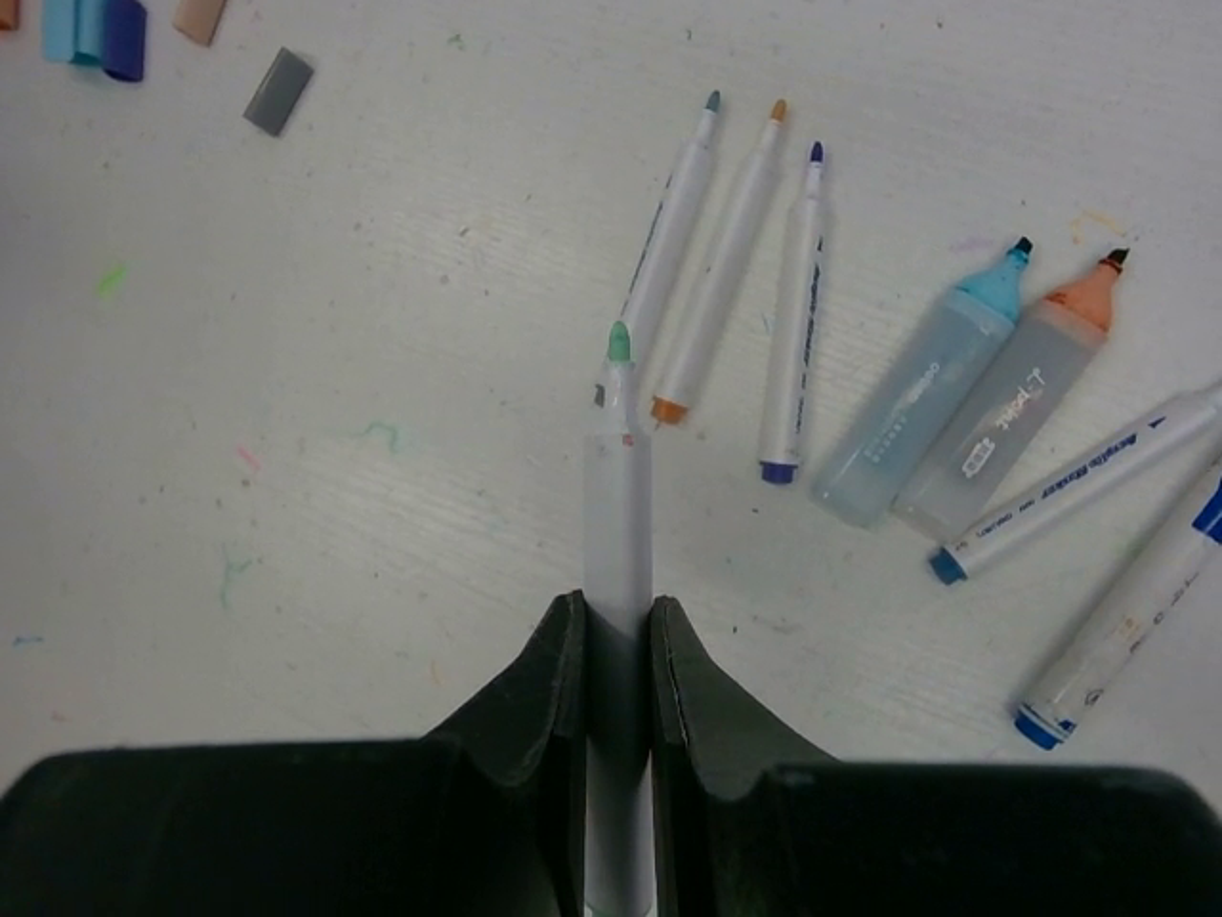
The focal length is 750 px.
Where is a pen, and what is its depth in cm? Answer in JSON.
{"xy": [707, 314], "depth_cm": 25.0}
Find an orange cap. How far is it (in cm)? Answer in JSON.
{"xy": [1083, 297], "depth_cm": 22.4}
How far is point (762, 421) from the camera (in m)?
0.25
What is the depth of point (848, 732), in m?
0.26
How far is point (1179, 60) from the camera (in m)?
0.23
